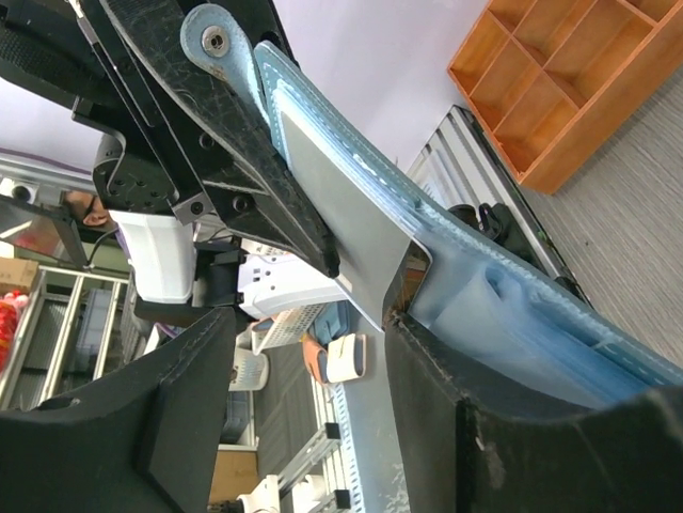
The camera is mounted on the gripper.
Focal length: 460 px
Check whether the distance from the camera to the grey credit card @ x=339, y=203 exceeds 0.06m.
Yes
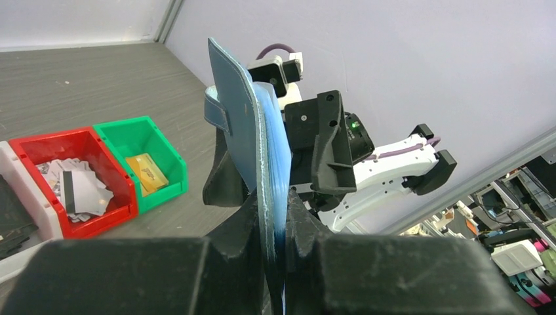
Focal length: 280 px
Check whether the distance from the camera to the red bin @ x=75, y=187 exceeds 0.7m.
No
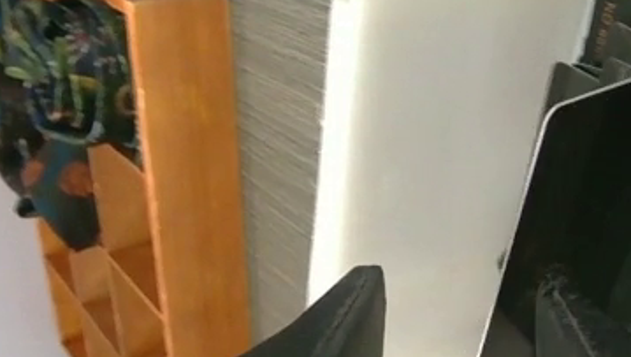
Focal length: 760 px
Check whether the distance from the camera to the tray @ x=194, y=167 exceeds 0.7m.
No
